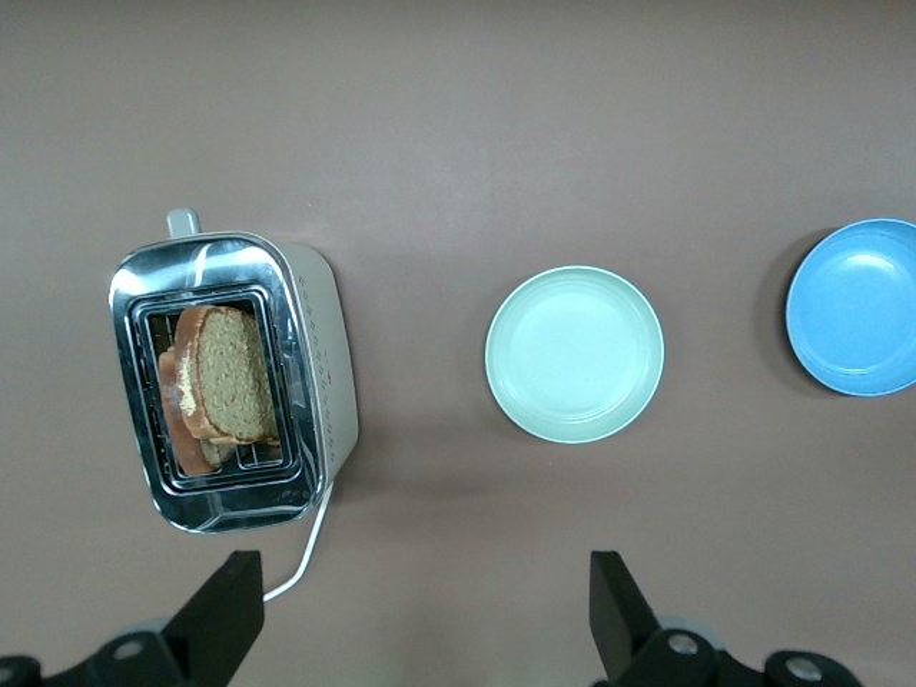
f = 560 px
> how wide the toaster is (inches)?
8.2
> In the actual world, the toaster at (272, 483) is how far from the blue plate at (850, 308) (inches)?
25.4
> depth of the toaster
(in inches)
18.3
> Find which of the blue plate at (850, 308) and the bread slice at (223, 387) lies farther from the camera.
blue plate
